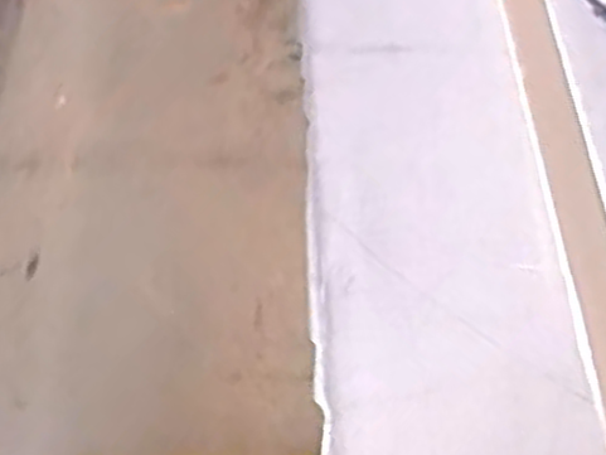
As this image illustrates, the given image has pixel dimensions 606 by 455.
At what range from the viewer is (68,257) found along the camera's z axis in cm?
143.8

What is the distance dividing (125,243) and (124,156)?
0.492 feet

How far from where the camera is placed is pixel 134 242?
57.45 inches

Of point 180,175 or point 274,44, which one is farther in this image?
point 274,44

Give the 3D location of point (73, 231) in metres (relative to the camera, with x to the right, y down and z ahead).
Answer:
(-0.354, 0.008, 1.455)

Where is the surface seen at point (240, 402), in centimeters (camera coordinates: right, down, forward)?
(-9.1, 25.5, 133.4)

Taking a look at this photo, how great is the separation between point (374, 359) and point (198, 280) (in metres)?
1.131

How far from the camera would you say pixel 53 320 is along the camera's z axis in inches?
55.40

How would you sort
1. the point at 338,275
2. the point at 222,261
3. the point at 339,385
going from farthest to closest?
the point at 222,261 → the point at 338,275 → the point at 339,385

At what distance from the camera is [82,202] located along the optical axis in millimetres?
1475

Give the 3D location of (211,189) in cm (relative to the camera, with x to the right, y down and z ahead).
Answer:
(-14.6, -5.9, 149.9)

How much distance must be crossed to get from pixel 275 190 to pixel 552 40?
1055 millimetres

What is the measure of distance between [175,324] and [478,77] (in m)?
1.050

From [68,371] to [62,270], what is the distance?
0.509 ft

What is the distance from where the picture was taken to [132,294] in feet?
4.670

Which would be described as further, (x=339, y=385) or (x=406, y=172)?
(x=406, y=172)

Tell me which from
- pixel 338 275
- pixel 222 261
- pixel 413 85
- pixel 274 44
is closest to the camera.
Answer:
pixel 338 275

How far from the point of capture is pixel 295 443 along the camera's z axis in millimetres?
1285

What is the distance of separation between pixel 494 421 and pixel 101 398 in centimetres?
113.8

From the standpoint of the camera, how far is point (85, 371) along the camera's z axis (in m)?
1.388

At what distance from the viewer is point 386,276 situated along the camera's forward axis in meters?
0.342

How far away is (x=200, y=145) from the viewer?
1.551 m

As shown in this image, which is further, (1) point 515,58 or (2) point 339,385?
(1) point 515,58
